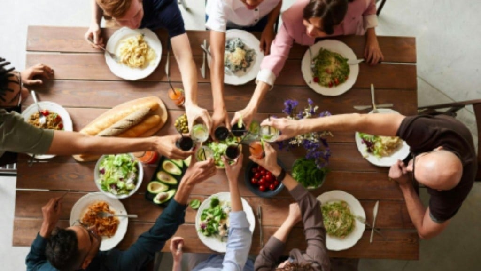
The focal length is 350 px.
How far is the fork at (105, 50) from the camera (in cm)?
230.9
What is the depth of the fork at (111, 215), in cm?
217.0
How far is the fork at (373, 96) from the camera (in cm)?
225.4
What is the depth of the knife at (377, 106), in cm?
224.8
